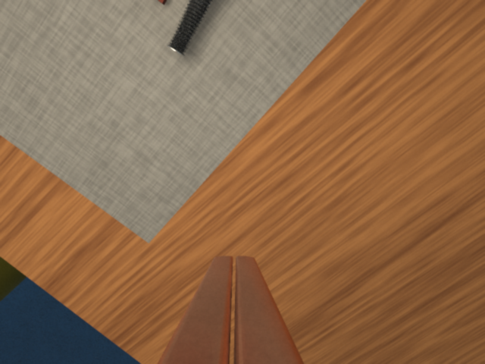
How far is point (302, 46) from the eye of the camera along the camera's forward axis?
0.257 meters

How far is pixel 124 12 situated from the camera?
0.249m

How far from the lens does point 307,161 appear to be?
0.944 feet

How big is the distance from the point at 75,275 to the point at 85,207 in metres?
0.080

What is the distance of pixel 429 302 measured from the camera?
0.337m

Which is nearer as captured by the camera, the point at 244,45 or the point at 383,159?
the point at 244,45

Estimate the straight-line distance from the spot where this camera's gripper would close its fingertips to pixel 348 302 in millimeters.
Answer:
275

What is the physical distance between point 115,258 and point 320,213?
209 mm

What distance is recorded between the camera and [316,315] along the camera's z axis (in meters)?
0.342

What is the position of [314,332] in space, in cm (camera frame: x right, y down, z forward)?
(7.9, 16.7, 34.9)

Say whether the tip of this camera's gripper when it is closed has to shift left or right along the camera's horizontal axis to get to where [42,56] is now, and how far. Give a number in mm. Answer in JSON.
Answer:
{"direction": "left", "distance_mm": 162}

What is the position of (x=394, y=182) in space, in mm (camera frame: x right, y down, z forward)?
(142, 0, 294)

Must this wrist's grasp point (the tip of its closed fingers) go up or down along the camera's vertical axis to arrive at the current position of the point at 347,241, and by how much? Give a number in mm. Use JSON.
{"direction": "down", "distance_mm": 32}

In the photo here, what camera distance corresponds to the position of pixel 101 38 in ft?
0.838

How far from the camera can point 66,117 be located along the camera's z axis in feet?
0.903

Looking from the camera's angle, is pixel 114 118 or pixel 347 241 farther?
pixel 347 241

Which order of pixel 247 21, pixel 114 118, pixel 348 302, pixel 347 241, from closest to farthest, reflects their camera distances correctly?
1. pixel 247 21
2. pixel 114 118
3. pixel 347 241
4. pixel 348 302

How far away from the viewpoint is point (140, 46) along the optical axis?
10.14 inches

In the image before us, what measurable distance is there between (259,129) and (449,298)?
0.893 ft

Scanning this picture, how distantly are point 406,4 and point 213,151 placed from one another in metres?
0.195

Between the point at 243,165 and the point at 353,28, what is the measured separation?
5.65 inches

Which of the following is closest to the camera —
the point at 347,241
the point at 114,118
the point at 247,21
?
the point at 247,21

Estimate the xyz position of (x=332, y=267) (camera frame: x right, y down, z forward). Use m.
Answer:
(0.092, 0.088, 0.323)

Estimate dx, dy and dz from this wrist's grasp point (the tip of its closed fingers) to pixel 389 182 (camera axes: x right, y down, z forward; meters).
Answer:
(0.140, -0.027, 0.185)

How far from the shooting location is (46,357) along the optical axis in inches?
46.47

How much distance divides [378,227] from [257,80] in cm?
18.4
